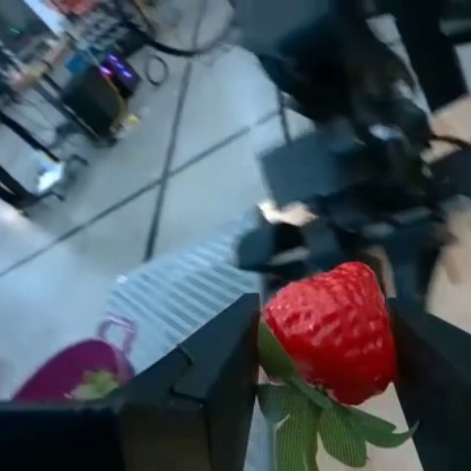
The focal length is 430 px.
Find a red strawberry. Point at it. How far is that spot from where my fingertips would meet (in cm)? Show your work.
Where the fingertips would meet: at (324, 313), depth: about 11.0 cm
Red strawberry: at (326, 313), depth: about 8.5 cm
Ahead = object depth - fingertip depth = 8.5 - 11.0 = -2.5 cm
Right of the fingertips: about -0.2 cm
Down from the fingertips: about -0.4 cm
Total distance = sqrt(ahead^2 + right^2 + down^2) = sqrt((-2.5)^2 + (-0.2)^2 + (-0.4)^2) = 2.5 cm
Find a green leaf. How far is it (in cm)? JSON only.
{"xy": [343, 442], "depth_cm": 8.8}
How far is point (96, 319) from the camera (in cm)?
235.5
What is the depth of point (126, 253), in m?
2.63
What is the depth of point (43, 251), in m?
3.30
